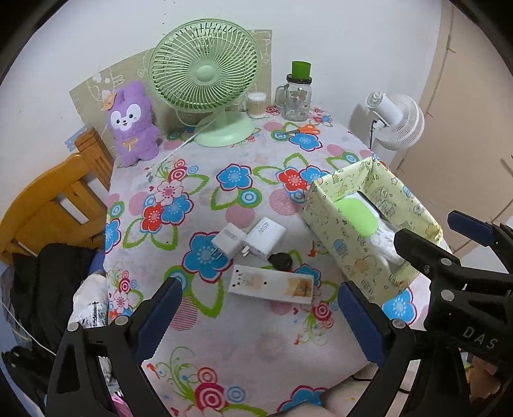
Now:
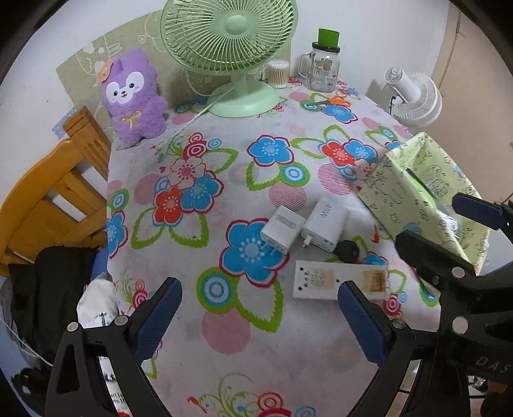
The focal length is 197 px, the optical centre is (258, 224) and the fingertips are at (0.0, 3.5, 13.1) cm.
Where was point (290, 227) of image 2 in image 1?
[232, 239]
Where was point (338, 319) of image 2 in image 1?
[267, 315]
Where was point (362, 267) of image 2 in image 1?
[290, 275]
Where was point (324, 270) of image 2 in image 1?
[255, 274]
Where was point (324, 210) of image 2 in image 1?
[262, 227]
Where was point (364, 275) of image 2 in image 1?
[289, 281]
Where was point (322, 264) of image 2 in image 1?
[255, 269]
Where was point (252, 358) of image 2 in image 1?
[196, 337]
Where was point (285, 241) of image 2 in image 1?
[227, 249]
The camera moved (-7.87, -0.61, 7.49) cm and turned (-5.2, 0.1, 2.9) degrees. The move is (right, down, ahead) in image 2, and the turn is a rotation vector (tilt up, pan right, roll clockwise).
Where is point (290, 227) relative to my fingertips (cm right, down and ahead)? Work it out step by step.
In image 1: (232, 239)
Lens distortion: small
Without the rotation = (232, 239) rotated by (5.2, -0.1, -2.9) degrees = (232, 222)
Shift in x = 232 − 290 = -58 px
Pixels from centre = 232 − 258 = -26 px
Depth = (focal length × move right − pixels from centre × move ahead) ÷ shift = (197 × (-7.87) − (-26) × 7.49) ÷ (-58) = (-1550.39 − (-194.74)) ÷ (-58) = -1355.65 ÷ (-58) = 23.4 cm
Right of the camera = (x − centre x) × depth ÷ focal length = (290 − 258) × 23.4 ÷ 197 = 3.8 cm
Down from the camera = (y − centre y) × depth ÷ focal length = (227 − 224) × 23.4 ÷ 197 = 0.4 cm
Offset = (right, down, depth) − fingertips = (3.8, 0.4, 23.4) − (0.0, 3.5, 13.1) = (3.8, -3.1, 10.3) cm
Between the fingers? no
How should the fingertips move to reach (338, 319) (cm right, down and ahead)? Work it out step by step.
In image 1: (267, 315)
Lens distortion: too large to triangulate
Depth by eye ≈ 20.5 cm
Right of the camera ≈ 9.7 cm
Down from the camera ≈ 11.5 cm
Offset = (right, down, depth) − fingertips = (9.7, 11.5, 20.5) − (0.0, 3.5, 13.1) = (9.7, 8.0, 7.4) cm
Between the fingers? no
